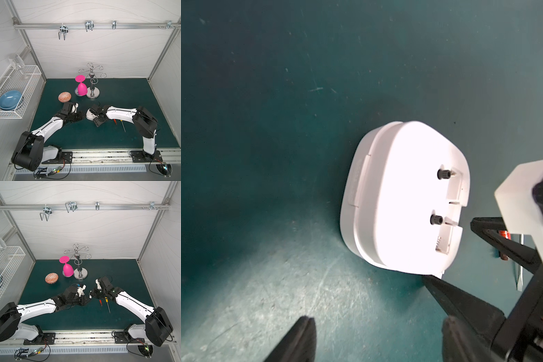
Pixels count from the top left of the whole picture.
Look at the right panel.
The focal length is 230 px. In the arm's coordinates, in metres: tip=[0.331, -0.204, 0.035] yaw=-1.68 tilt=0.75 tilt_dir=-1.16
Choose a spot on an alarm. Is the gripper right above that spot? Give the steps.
Alarm: at (395, 200)
Going straight down, the gripper lands at: (322, 281)
Offset right in the image ≈ 0.032 m
Offset up in the image ≈ 0.047 m
Image right, in the arm's axes = (cos(yaw), sin(yaw)) = (cos(-1.68), sin(-1.68)) = (-0.109, -0.994)
Image up, in the arm's axes = (-sin(yaw), cos(yaw)) = (0.994, -0.109)
Move = offset right × image right + offset up × image up = 0.032 × (-0.109, -0.994) + 0.047 × (0.994, -0.109) = (0.043, -0.037) m
New position = tip + move = (0.331, -0.204) + (0.043, -0.037) = (0.374, -0.241) m
Distance to move = √(0.043² + (-0.037)²) = 0.057 m
Lined up (within 0.02 m)? 0.057 ≥ 0.02, so no
